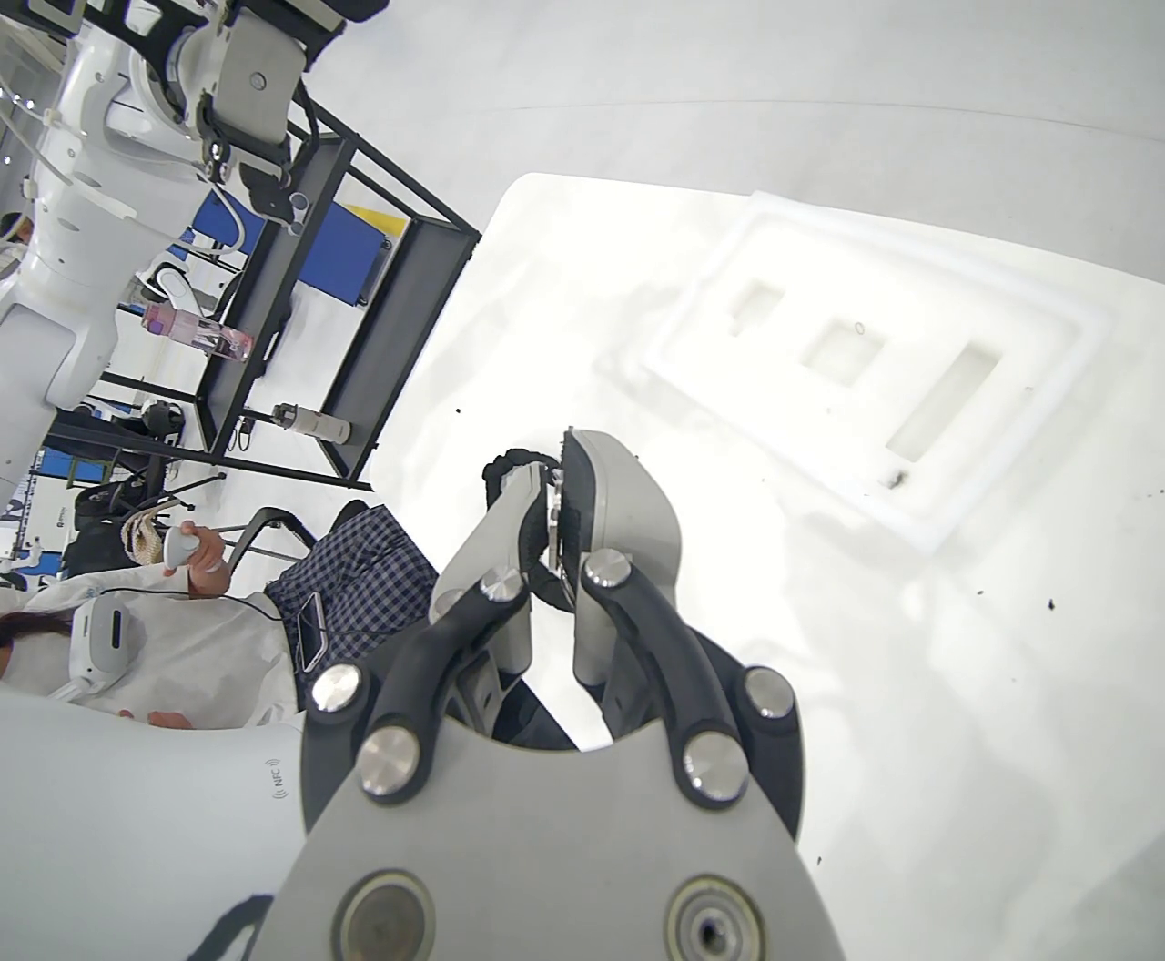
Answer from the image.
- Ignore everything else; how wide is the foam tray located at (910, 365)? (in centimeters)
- 21.4 centimeters
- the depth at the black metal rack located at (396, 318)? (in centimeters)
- 125.8 centimeters
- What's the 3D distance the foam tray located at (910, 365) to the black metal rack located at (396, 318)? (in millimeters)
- 1258 millimeters
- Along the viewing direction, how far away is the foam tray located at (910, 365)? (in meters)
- 0.331 meters
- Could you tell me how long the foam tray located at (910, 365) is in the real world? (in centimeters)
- 30.7 centimeters
